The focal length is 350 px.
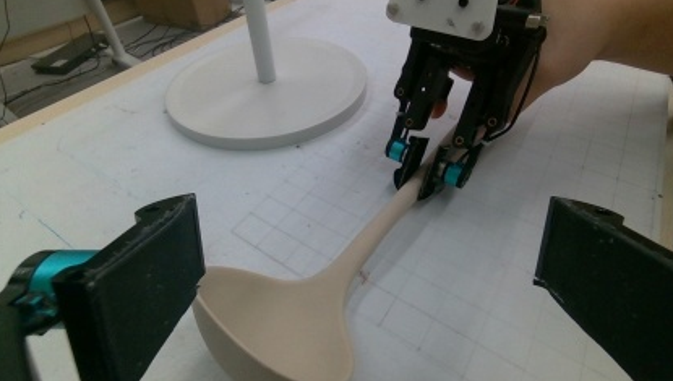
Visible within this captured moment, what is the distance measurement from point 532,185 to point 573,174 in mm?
37

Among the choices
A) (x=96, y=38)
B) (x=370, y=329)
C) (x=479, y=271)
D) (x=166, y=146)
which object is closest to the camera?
(x=370, y=329)

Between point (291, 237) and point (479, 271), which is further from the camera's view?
point (291, 237)

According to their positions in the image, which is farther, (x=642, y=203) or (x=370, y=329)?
(x=642, y=203)

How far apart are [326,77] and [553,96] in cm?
23.0

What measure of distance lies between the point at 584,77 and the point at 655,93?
0.205 ft

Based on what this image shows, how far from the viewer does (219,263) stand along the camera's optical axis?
22.7 centimetres

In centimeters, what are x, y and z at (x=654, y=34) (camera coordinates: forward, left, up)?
(24.5, -22.1, 10.8)

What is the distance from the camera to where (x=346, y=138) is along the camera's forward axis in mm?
314

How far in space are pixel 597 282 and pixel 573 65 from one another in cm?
21.8

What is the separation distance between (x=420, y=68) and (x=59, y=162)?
313 mm

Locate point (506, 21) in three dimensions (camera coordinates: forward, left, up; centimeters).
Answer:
(18.4, -8.9, 8.9)

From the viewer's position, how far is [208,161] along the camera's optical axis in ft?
0.982

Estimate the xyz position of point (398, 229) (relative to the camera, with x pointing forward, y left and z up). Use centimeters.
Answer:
(24.2, -4.2, -2.7)

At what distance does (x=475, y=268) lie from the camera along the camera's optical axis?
0.219m

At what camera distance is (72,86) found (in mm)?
1677

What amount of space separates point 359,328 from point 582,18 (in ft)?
0.781

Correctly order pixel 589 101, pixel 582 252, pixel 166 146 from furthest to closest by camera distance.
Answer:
pixel 589 101 > pixel 166 146 > pixel 582 252

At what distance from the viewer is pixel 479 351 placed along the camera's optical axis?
18.5cm

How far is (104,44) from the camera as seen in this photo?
6.300ft

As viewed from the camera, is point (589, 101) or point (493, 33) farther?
point (589, 101)

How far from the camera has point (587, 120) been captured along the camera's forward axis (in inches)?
12.63

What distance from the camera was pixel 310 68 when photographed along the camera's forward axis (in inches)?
15.16
